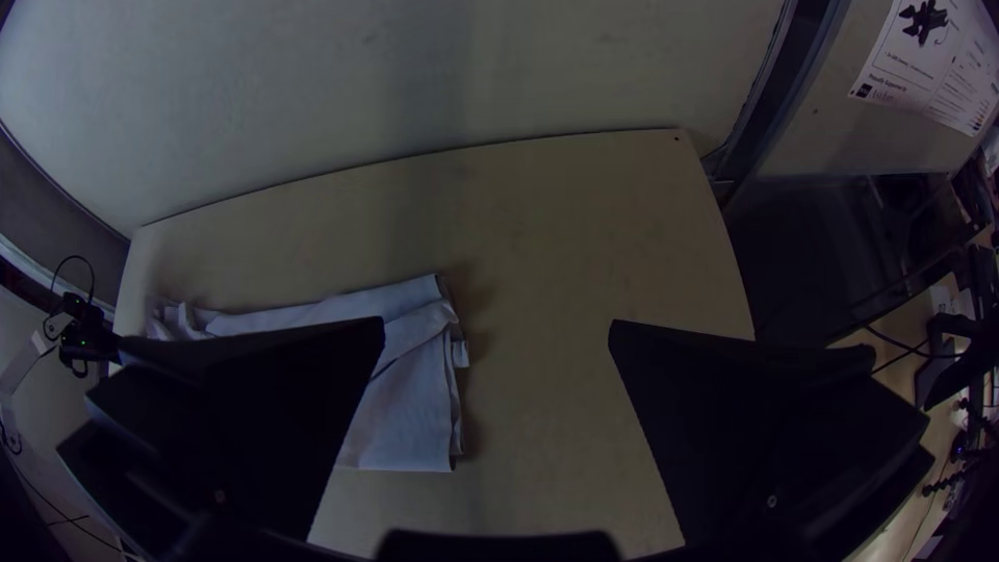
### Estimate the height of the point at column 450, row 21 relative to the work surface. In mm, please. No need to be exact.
Approximately 180 mm

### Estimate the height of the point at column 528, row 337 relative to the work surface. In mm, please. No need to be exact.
Approximately 0 mm

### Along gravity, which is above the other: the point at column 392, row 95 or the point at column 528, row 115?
The point at column 392, row 95

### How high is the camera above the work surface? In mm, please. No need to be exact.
Approximately 361 mm

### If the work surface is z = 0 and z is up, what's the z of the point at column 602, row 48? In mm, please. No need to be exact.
Approximately 125 mm

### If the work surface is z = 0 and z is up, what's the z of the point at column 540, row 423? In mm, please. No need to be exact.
Approximately 0 mm

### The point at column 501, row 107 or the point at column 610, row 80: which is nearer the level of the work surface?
The point at column 501, row 107

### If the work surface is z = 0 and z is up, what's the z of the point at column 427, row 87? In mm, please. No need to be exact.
Approximately 97 mm

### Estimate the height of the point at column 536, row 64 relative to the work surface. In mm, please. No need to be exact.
Approximately 109 mm

